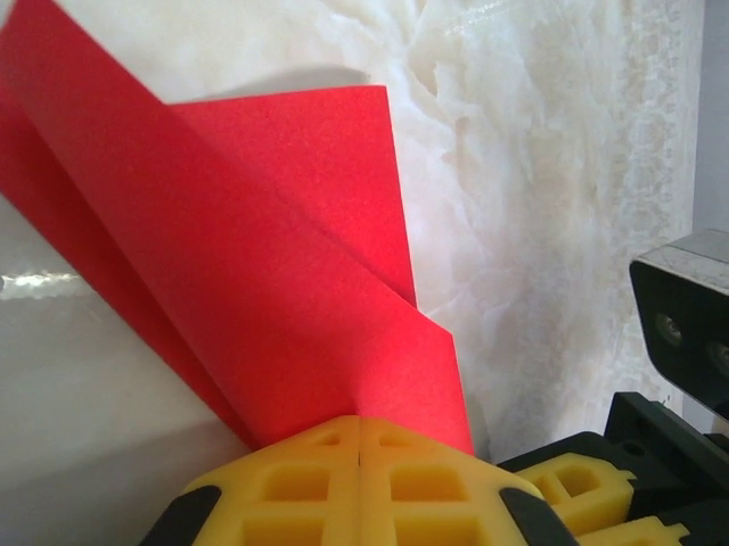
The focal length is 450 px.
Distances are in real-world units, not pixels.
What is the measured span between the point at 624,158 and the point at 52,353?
12.22 inches

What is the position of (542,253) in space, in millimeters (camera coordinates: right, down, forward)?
(77, -10, 186)

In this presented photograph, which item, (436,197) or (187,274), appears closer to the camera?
(187,274)

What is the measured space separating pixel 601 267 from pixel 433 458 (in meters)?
0.220

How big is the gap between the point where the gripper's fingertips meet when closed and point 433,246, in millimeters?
58

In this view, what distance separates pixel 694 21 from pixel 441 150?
497 millimetres

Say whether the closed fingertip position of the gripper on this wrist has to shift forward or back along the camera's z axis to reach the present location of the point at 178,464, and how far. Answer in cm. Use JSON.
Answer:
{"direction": "back", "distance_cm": 1.9}

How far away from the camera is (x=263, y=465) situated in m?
0.071

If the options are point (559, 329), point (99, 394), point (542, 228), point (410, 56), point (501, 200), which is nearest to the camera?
point (99, 394)

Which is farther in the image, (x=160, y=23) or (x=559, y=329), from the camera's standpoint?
(x=559, y=329)

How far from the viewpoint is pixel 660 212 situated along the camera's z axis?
36.6cm

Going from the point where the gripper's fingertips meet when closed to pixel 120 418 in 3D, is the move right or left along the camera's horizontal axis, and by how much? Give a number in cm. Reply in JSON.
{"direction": "left", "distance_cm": 3.7}

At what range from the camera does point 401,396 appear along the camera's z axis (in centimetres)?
9.9

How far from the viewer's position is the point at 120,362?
0.067 meters

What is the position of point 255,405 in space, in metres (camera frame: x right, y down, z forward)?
(-0.017, 0.022, 0.076)

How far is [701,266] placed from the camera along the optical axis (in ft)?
0.336

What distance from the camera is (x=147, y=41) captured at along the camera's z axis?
0.067 metres

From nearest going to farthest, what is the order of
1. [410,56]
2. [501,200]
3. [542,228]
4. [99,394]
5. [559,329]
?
1. [99,394]
2. [410,56]
3. [501,200]
4. [542,228]
5. [559,329]

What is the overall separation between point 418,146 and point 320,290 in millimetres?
58

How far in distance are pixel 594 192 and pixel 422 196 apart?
0.155m

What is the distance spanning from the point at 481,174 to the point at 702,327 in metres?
0.073

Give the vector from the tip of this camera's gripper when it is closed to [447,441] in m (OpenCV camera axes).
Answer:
(0.022, 0.008, 0.022)

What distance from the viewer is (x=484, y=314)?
5.94 inches

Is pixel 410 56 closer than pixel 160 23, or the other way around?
pixel 160 23

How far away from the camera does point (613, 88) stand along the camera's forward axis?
0.817 ft

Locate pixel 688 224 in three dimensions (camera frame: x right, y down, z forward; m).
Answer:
(0.361, -0.057, 0.483)

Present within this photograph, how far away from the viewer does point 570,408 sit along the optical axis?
0.222m
